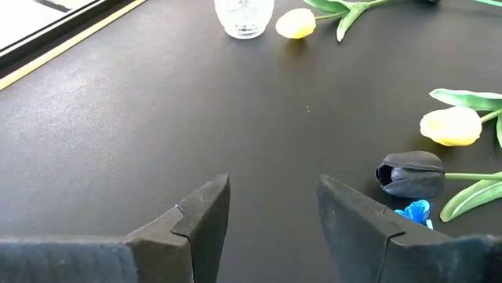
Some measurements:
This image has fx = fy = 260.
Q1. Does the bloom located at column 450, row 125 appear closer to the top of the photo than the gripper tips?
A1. yes

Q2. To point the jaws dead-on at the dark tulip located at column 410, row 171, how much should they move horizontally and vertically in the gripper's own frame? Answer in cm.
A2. 9.7 cm to the right, 2.1 cm down

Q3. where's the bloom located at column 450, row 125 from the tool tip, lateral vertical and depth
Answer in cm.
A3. 14.5 cm to the right, 0.2 cm up, 9.4 cm forward

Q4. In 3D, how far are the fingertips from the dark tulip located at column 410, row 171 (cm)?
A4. 11.5 cm

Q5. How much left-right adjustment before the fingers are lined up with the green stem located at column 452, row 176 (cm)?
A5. 14.6 cm to the right

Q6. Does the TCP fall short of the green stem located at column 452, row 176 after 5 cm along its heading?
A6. yes

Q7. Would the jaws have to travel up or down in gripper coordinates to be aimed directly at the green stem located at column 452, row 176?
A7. down

